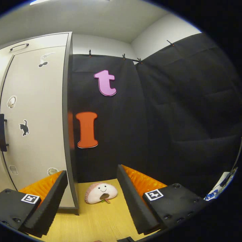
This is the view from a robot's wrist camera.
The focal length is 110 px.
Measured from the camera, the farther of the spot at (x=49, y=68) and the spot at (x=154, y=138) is the spot at (x=154, y=138).
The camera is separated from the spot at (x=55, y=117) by 274 mm.
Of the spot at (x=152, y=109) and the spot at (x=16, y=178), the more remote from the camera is the spot at (x=152, y=109).
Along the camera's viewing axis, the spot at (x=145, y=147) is 1001 mm out.
